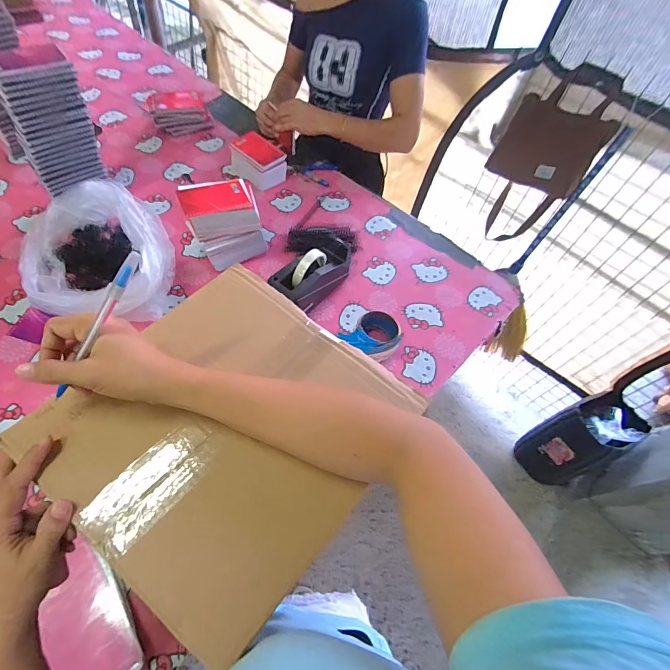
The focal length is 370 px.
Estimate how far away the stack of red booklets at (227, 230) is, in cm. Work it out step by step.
Edge pixels: (193, 184), (223, 270)
Physical size ≈ 19.7 cm
Size in the image = √((223 − 193)² + (270 − 184)²) = 91 px
Depth = focal length × physical size ÷ size in the image = 370 × 19.7 ÷ 91 = 80.1 cm
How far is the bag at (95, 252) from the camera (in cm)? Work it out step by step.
Edge pixels: (20, 251), (175, 252)
Physical size ≈ 31.6 cm
Size in the image = √((175 − 20)² + (252 − 251)²) = 155 px
Depth = focal length × physical size ÷ size in the image = 370 × 31.6 ÷ 155 = 75.4 cm
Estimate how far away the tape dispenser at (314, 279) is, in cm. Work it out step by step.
Edge pixels: (285, 297), (349, 245)
Physical size ≈ 17.1 cm
Size in the image = √((349 − 285)² + (297 − 245)²) = 82 px
Depth = focal length × physical size ÷ size in the image = 370 × 17.1 ÷ 82 = 77.2 cm
